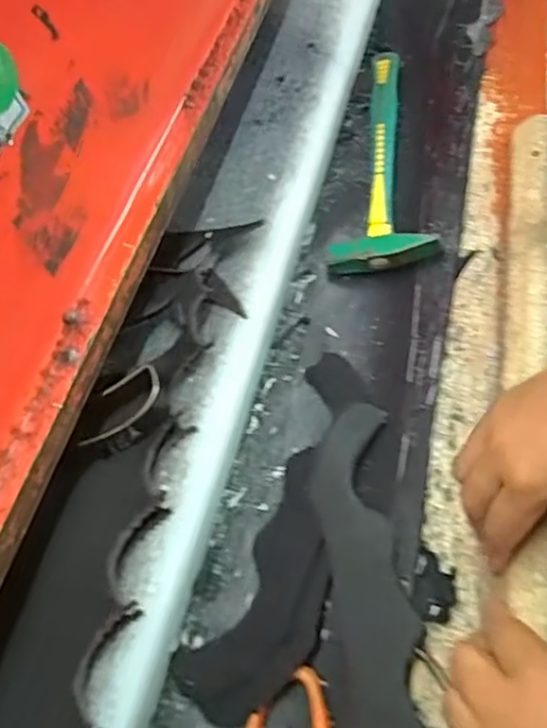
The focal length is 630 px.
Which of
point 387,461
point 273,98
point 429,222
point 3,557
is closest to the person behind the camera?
point 3,557

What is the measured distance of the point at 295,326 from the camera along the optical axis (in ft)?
1.783

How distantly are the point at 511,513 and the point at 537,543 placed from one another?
48mm

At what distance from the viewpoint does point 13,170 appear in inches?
14.72

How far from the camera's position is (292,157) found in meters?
0.586

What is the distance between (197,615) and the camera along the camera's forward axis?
0.463m

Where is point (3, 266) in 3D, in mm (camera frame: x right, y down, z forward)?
(-156, -63, 392)

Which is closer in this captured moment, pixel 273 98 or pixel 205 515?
pixel 205 515

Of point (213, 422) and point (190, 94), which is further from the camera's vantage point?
point (190, 94)

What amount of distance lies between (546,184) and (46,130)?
38.0 centimetres

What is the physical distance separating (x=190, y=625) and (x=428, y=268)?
0.311 m

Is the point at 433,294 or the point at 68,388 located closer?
the point at 68,388

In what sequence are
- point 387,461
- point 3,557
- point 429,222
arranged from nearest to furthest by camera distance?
point 3,557 → point 387,461 → point 429,222

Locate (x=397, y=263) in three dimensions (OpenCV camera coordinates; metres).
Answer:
(0.109, -0.090, 0.527)

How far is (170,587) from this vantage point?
0.448m

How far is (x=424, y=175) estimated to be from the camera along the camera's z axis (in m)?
0.573

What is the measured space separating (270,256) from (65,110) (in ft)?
0.664

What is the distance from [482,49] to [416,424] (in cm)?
43.9

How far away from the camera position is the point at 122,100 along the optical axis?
459 millimetres

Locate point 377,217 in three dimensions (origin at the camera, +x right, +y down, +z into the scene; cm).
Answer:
(9.4, -13.3, 53.9)

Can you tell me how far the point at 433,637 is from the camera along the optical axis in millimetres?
409

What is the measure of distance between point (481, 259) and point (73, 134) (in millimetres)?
331

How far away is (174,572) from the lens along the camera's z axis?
0.452 meters
